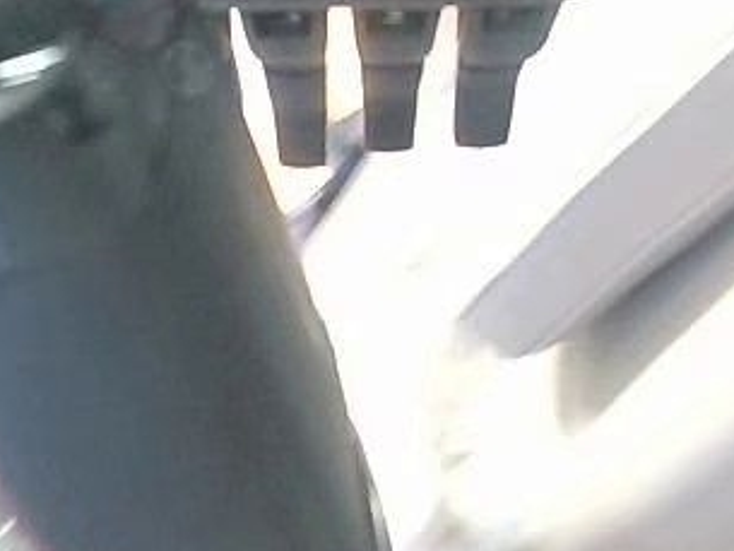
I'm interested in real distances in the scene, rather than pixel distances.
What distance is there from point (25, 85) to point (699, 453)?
0.246 meters

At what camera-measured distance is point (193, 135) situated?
2.57 inches

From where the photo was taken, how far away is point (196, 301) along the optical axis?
7.2 centimetres

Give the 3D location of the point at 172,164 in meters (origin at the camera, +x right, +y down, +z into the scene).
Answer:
(-0.018, -0.010, 0.064)

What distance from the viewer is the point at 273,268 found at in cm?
8.2

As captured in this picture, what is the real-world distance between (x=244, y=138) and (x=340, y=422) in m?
0.045

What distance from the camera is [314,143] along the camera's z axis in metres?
0.152

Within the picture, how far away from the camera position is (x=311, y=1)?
72 mm

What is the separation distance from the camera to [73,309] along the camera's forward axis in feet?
0.213

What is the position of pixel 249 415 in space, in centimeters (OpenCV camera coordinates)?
(-1.4, 1.6, 8.3)

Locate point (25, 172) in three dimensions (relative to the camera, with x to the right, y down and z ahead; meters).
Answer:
(-0.028, -0.008, 0.056)

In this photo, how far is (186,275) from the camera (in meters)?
0.070

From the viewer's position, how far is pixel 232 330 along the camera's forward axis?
3.03 inches

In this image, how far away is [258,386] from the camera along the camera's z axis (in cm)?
8.2
